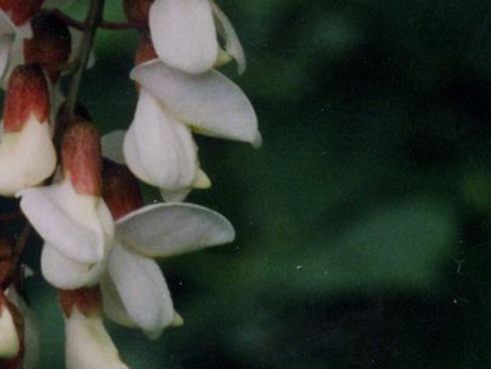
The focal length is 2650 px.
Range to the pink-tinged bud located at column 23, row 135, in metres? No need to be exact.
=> 0.35
